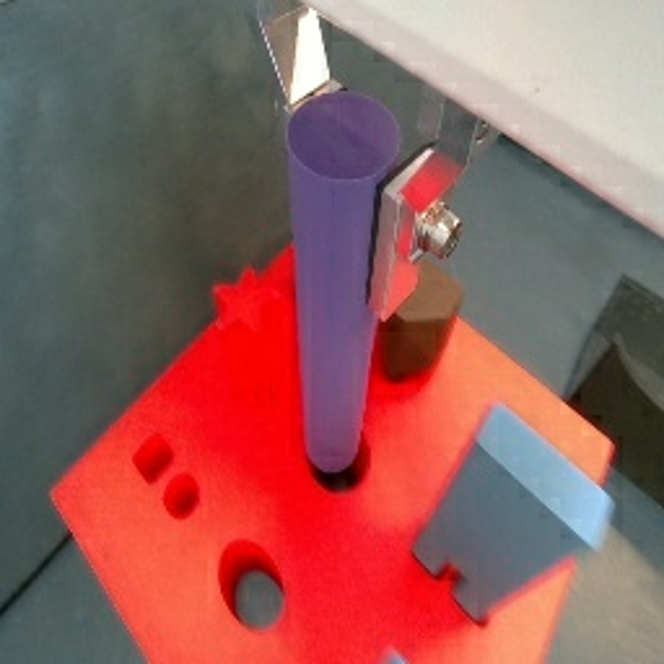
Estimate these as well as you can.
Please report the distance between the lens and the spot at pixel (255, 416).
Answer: 24.3 cm
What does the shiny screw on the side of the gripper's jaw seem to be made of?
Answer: Metal
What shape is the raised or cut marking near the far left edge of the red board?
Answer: A star
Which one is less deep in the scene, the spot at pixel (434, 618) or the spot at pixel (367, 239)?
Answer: The spot at pixel (367, 239)
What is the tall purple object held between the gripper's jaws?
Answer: A cylindrical peg
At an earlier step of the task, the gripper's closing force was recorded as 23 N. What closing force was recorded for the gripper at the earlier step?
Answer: 23 N
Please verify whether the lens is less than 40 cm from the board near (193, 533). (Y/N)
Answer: Y
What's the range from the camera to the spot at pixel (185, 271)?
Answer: 29.1 cm
